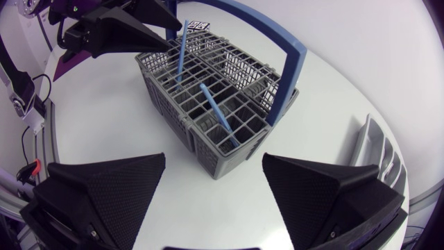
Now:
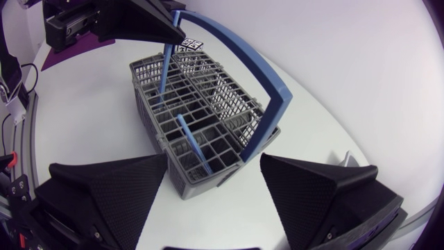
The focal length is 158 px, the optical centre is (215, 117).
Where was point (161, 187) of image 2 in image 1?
[187, 170]
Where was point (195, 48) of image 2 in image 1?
[202, 28]
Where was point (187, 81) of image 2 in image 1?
[197, 60]
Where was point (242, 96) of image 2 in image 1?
[254, 65]
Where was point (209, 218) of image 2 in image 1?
[239, 195]
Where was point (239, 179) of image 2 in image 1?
[264, 151]
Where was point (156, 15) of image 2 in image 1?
moved
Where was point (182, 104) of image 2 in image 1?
[197, 82]
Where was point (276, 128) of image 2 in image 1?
[295, 90]
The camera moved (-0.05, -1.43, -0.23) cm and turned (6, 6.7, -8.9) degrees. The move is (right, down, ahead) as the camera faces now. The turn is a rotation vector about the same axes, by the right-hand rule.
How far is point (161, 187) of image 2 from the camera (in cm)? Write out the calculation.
Match in image 1: (187, 170)
Lens distortion: too large to triangulate
Depth: about 22.9 cm
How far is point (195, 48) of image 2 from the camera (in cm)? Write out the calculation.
Match in image 1: (202, 28)
Lens distortion: too large to triangulate
Depth: about 42.4 cm
